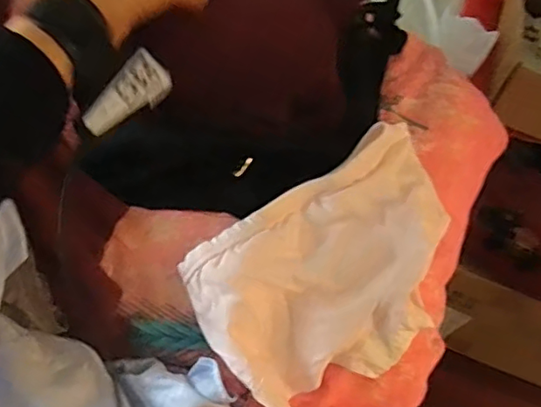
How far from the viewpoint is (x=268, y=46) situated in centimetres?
48.9

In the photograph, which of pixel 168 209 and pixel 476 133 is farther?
pixel 476 133

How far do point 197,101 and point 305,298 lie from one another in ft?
0.604

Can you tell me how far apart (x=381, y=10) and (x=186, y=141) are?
269mm

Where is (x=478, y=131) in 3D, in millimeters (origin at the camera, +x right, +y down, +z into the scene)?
(213, -74, 610)

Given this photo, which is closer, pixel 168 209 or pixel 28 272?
pixel 28 272

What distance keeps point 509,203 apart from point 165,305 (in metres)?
0.519

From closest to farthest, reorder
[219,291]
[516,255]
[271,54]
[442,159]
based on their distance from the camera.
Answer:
[219,291], [271,54], [442,159], [516,255]

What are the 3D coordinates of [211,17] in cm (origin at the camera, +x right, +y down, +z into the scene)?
(-4.9, -15.5, 48.6)

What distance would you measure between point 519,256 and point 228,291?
53.5 cm

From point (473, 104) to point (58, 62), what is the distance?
1.371 feet

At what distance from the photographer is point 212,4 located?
0.485 meters

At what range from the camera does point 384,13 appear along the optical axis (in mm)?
617

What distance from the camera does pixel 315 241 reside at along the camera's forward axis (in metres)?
0.480

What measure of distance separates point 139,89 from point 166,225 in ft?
0.443

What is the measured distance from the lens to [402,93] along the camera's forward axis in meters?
0.599

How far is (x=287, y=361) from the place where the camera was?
0.452 m

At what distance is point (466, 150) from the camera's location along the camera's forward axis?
58.9cm

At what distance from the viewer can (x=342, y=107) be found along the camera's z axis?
0.490 m

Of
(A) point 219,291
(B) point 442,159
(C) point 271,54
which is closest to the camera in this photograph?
(A) point 219,291

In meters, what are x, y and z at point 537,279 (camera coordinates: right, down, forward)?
(0.368, 0.105, 0.822)

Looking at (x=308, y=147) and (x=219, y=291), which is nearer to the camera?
(x=219, y=291)

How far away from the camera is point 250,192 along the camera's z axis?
50.1cm
